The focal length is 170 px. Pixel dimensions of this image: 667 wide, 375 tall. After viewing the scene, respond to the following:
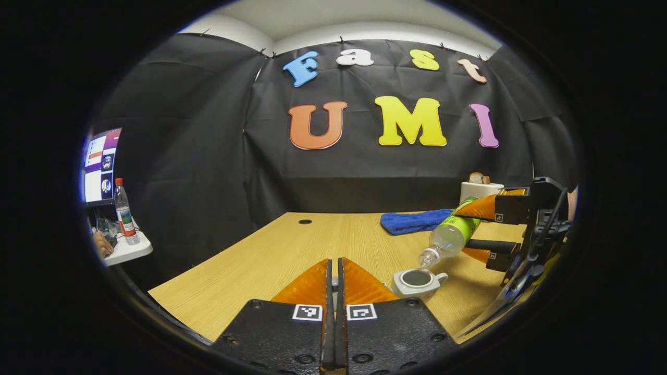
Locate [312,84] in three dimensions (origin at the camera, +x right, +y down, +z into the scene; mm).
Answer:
(-120, -678, 743)

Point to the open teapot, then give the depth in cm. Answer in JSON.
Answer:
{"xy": [417, 281], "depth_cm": 17.3}

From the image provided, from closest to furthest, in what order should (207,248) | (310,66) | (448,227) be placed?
(448,227) < (207,248) < (310,66)

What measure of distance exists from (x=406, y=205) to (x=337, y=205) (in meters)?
0.315

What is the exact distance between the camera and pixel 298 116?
2.507 feet

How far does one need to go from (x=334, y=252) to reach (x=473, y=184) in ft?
1.961

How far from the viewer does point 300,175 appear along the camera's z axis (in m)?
0.765

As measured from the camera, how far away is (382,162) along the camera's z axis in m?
0.701

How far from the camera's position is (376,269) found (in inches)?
11.64

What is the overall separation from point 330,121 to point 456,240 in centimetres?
75.4

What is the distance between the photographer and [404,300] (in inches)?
2.55

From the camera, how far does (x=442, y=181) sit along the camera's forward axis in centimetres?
64.9

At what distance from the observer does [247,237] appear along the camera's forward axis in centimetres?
45.8

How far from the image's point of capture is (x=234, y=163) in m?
0.750

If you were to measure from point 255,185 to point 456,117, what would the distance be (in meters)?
1.138

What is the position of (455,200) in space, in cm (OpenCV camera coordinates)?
(59.1, 5.0, 65.5)

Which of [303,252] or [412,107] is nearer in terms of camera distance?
[303,252]

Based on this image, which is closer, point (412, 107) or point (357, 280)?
point (357, 280)
